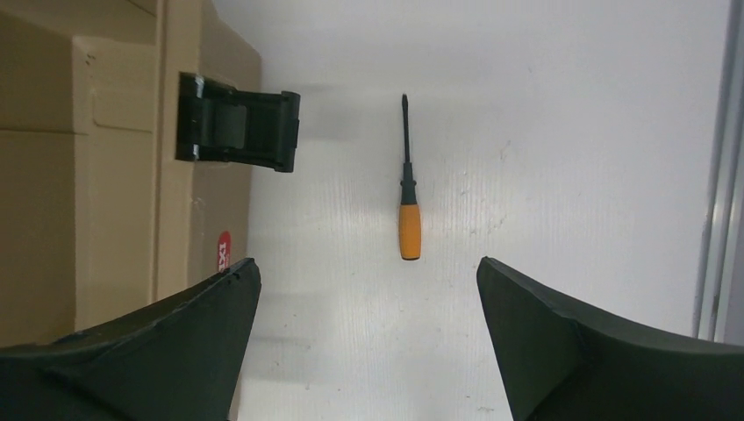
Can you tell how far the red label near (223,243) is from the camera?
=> ~32.9cm
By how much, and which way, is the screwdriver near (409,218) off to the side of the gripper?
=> 3.7cm right
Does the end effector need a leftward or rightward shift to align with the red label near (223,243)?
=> Left
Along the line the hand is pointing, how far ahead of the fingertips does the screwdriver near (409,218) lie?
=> ~14.6cm
